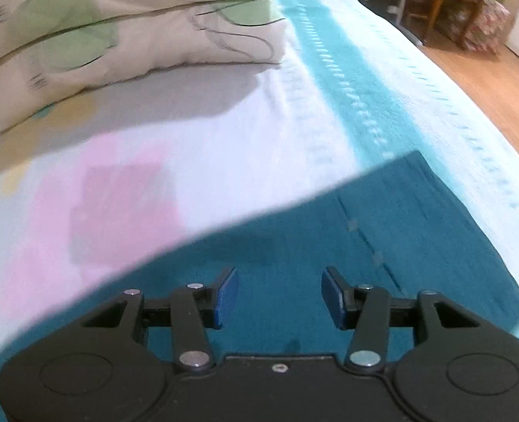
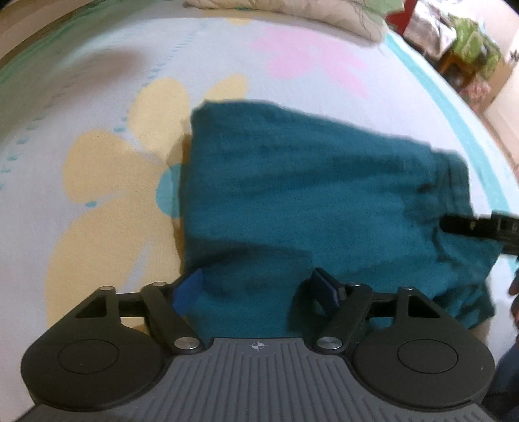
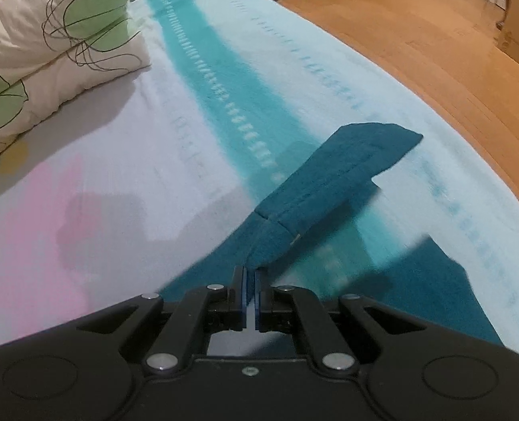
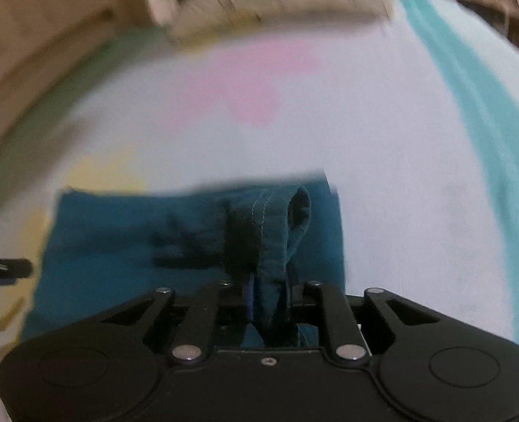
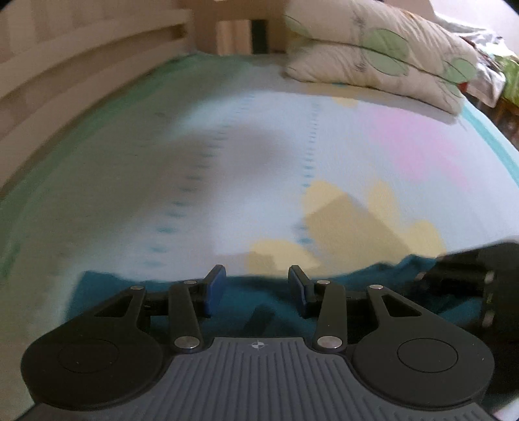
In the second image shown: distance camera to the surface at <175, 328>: 0.065 m
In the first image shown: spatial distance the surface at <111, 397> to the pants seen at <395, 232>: 0.217 m
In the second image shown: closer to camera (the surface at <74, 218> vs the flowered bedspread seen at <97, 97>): the surface at <74, 218>
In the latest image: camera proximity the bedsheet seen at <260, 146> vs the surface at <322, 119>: the bedsheet seen at <260, 146>
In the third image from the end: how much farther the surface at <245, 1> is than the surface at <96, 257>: 0.228 m
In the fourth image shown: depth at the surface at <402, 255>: 0.169 m
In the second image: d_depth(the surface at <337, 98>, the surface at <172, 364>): 0.272 m
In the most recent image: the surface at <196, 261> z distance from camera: 0.225 m
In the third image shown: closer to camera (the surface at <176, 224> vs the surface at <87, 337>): the surface at <87, 337>
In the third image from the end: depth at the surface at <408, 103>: 0.343 m
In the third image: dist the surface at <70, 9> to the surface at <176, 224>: 0.379 m
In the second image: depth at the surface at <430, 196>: 0.183 m
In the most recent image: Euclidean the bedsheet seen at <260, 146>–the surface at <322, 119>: 0.152 m
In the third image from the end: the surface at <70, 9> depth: 0.306 m
